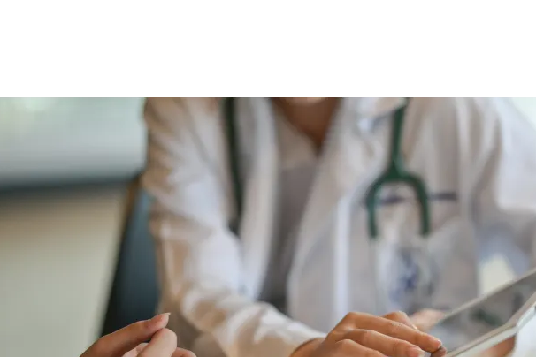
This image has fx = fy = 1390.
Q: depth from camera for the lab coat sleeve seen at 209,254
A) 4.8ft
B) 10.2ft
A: A)
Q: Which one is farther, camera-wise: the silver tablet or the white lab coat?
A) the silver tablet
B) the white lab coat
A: B)
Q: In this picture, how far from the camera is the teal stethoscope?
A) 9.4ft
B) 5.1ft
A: B)
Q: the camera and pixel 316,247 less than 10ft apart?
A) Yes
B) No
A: A)
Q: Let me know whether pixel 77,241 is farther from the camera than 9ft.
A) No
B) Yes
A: A)
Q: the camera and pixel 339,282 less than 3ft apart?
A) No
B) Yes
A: A)
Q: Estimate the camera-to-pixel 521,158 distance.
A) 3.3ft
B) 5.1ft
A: B)
